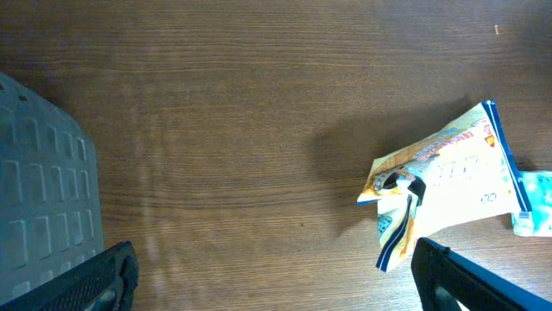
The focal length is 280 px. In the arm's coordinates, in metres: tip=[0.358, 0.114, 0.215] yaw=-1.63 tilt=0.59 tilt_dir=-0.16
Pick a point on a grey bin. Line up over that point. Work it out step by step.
Grey bin: pixel (50, 220)
Spot straight below the gripper: (262, 212)
Gap right in the image: about -0.166 m
Gap up in the image: about -0.002 m
Image right, in the arm's axes = (cos(yaw), sin(yaw)) = (cos(-1.63), sin(-1.63)) = (-0.059, -0.998)
Image up, in the arm's axes = (-sin(yaw), cos(yaw)) = (0.998, -0.059)
Move = gap right * image right + gap up * image up = -0.166 * (-0.059, -0.998) + (-0.002) * (0.998, -0.059) = (0.008, 0.166) m
New position = tip + move = (0.358, 0.114) + (0.008, 0.166) = (0.366, 0.280) m
Distance to move = sqrt(0.008^2 + 0.166^2) = 0.166 m
Lined up to begin with (within 0.02 m)? 0.166 >= 0.02, so no
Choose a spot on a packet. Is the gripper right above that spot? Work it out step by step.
Packet: pixel (531, 223)
Spot straight below the gripper: (262, 212)
Gap right in the image: about 0.312 m
Gap up in the image: about -0.012 m
Image right, in the arm's axes = (cos(yaw), sin(yaw)) = (cos(-1.63), sin(-1.63)) = (-0.059, -0.998)
Image up, in the arm's axes = (-sin(yaw), cos(yaw)) = (0.998, -0.059)
Move = gap right * image right + gap up * image up = 0.312 * (-0.059, -0.998) + (-0.012) * (0.998, -0.059) = (-0.030, -0.311) m
New position = tip + move = (0.358, 0.114) + (-0.030, -0.311) = (0.328, -0.197) m
Distance to move = sqrt((-0.030)^2 + (-0.311)^2) = 0.312 m
Lined up (within 0.02 m)? 0.312 >= 0.02, so no
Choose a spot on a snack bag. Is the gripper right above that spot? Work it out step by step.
Snack bag: pixel (445, 182)
Spot straight below the gripper: (262, 212)
Gap right in the image: about 0.193 m
Gap up in the image: about 0.033 m
Image right, in the arm's axes = (cos(yaw), sin(yaw)) = (cos(-1.63), sin(-1.63)) = (-0.059, -0.998)
Image up, in the arm's axes = (-sin(yaw), cos(yaw)) = (0.998, -0.059)
Move = gap right * image right + gap up * image up = 0.193 * (-0.059, -0.998) + 0.033 * (0.998, -0.059) = (0.022, -0.195) m
New position = tip + move = (0.358, 0.114) + (0.022, -0.195) = (0.380, -0.081) m
Distance to move = sqrt(0.022^2 + (-0.195)^2) = 0.196 m
Lined up (within 0.02 m)? 0.196 >= 0.02, so no
